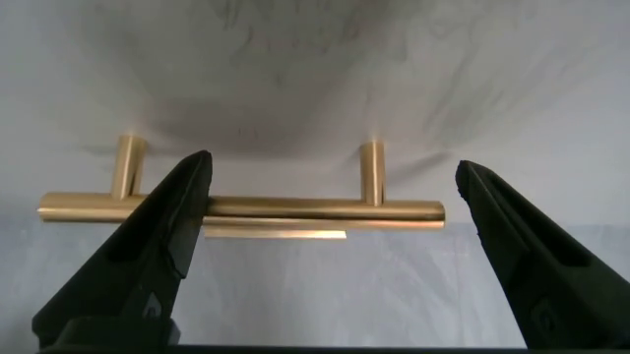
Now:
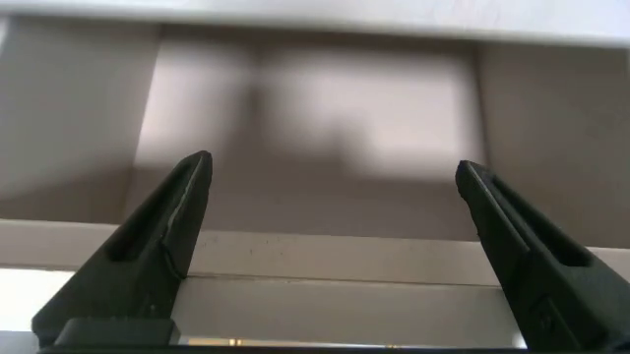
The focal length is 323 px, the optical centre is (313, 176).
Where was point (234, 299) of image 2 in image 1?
out of view
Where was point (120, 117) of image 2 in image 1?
out of view
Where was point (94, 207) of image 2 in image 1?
out of view
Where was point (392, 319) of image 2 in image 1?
out of view
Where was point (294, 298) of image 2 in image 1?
out of view
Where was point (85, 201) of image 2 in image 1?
out of view
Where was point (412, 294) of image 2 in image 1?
out of view
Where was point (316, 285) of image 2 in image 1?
out of view
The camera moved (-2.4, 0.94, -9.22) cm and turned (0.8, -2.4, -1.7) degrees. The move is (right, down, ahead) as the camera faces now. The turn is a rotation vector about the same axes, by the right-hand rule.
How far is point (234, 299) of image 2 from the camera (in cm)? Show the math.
Match in image 1: out of view, so can't triangulate
Depth ≈ 10.8 cm
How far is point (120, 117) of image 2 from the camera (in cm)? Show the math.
Match in image 1: out of view, so can't triangulate
Depth ≈ 27.3 cm
